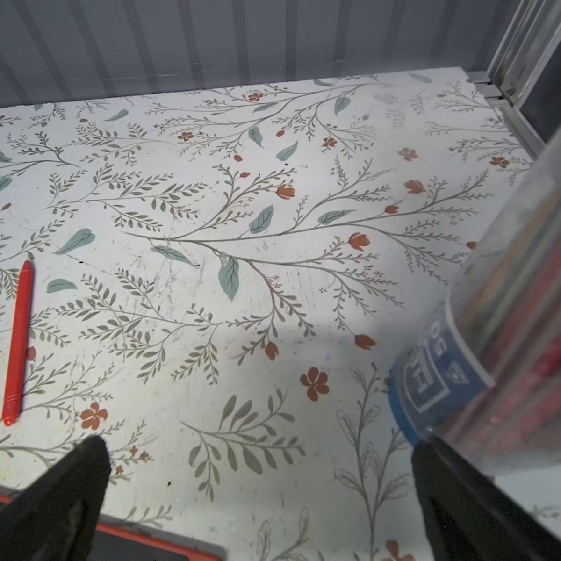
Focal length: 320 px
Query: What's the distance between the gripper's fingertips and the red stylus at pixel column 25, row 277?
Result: The distance separating the red stylus at pixel column 25, row 277 from the fingertips is 8.8 inches.
